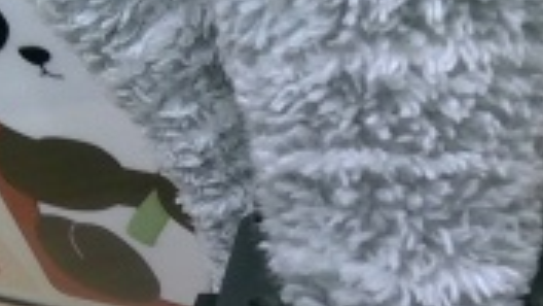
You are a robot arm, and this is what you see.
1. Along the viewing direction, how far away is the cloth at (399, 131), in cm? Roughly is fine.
7 cm from the camera.
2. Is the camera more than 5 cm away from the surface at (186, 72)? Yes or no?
Yes.
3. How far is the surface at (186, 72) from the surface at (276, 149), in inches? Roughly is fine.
Somewhere around 1 in.
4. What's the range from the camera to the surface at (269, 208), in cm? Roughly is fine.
It's roughly 8 cm from the lens.
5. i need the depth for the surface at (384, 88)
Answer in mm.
It's 69 mm away.
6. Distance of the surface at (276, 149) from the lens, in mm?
It's about 74 mm away.
